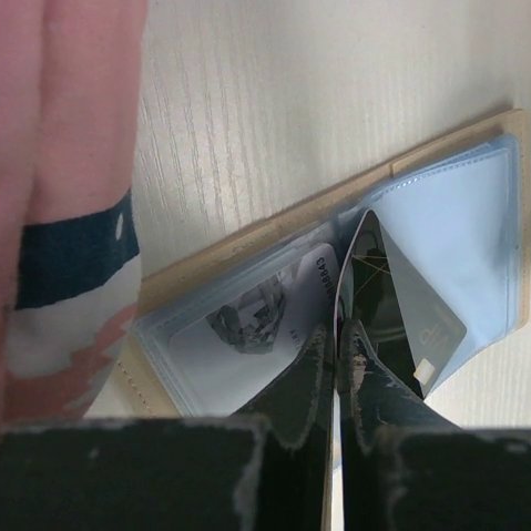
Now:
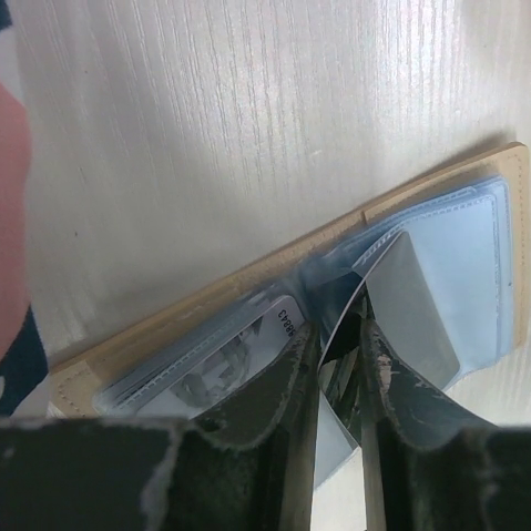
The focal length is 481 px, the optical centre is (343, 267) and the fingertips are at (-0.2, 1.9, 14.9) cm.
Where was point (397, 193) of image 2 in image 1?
[420, 149]
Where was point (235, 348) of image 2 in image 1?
[272, 288]
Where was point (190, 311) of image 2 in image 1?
[232, 251]
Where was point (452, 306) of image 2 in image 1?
[467, 269]
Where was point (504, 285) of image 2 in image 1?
[512, 248]
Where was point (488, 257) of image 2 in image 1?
[497, 217]
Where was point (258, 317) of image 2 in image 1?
[297, 260]
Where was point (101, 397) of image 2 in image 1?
[140, 322]
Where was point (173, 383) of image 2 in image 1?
[209, 312]
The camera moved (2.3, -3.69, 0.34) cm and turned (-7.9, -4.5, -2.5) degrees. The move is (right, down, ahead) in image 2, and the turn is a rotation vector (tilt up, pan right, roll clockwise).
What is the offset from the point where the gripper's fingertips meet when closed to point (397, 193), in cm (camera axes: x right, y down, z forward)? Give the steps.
Same point in image 1: (420, 149)
Lens distortion: small
Without the rotation = (420, 149) rotated by (7.9, 4.5, 2.5) degrees = (471, 78)
Disparity in y = 78 - 193 = -115 px
Pixels from centre = 78 - 267 = -189 px
Depth = (focal length · move down - pixels from centre · move ahead) / disparity = (481 · (-3.69) - (-189) · 0.34) / (-115) = (-1774.89 - (-64.26)) / (-115) = -1710.63 / (-115) = 14.9 cm
Right of the camera = (x - centre x) · depth / focal length = (397 - 343) · 14.9 / 481 = 1.7 cm
Down from the camera = (y - centre y) · depth / focal length = (193 - 267) · 14.9 / 481 = -2.3 cm
From the fingertips = (right, down, depth) - fingertips = (1.7, -2.3, 14.9) - (-0.2, 1.9, 14.9) = (1.9, -4.2, 0.0) cm
Would closing now pinch that exact spot? no
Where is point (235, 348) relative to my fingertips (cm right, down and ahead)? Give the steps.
Same point in image 1: (272, 288)
Lens distortion: small
Without the rotation = (272, 288) rotated by (7.9, 4.5, 2.5) degrees = (311, 219)
Disparity in y = 219 - 348 = -129 px
Pixels from centre = 219 - 267 = -48 px
Depth = (focal length · move down - pixels from centre · move ahead) / disparity = (481 · (-3.69) - (-48) · 0.34) / (-129) = (-1774.89 - (-16.32)) / (-129) = -1758.57 / (-129) = 13.6 cm
Right of the camera = (x - centre x) · depth / focal length = (235 - 343) · 13.6 / 481 = -3.1 cm
Down from the camera = (y - centre y) · depth / focal length = (348 - 267) · 13.6 / 481 = 2.3 cm
From the fingertips = (right, down, depth) - fingertips = (-3.1, 2.3, 13.6) - (-0.2, 1.9, 14.9) = (-2.9, 0.4, -1.3) cm
Would closing now pinch that exact spot? maybe
